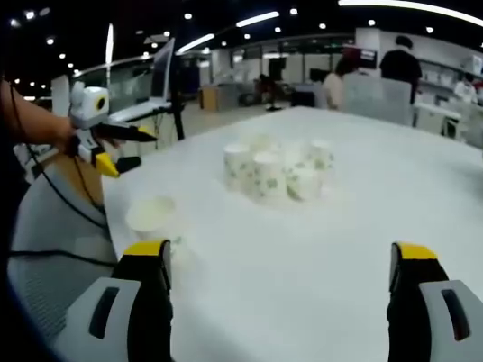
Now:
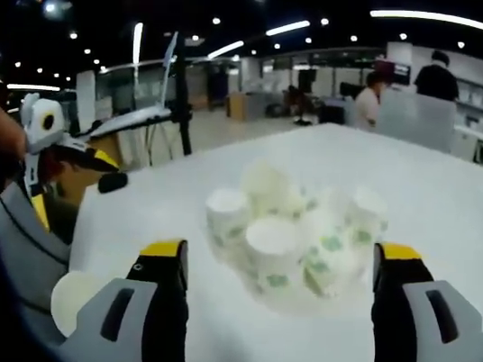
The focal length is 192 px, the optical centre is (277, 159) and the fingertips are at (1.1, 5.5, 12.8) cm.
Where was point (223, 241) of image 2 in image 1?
[236, 173]
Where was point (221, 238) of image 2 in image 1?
[234, 171]
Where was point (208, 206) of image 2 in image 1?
[226, 151]
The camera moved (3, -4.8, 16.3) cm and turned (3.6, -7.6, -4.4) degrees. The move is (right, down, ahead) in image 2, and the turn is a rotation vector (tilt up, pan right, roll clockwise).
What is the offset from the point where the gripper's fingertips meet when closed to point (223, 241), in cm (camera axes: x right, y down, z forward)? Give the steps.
In image 1: (236, 173)
Lens distortion: too large to triangulate
Depth ≈ 20.0 cm
Right of the camera ≈ -6.2 cm
Down from the camera ≈ 9.5 cm
From the fingertips = (right, down, depth) - fingertips = (-6.2, 9.5, 20.0) - (1.1, 5.5, 12.8) = (-7.3, 4.0, 7.2) cm
Between the fingers? no
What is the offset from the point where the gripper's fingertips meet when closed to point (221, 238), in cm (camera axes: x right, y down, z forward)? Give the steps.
In image 1: (234, 171)
Lens distortion: too large to triangulate
Depth ≈ 19.9 cm
Right of the camera ≈ -6.5 cm
Down from the camera ≈ 9.0 cm
From the fingertips = (right, down, depth) - fingertips = (-6.5, 9.0, 19.9) - (1.1, 5.5, 12.8) = (-7.6, 3.5, 7.1) cm
Between the fingers? no
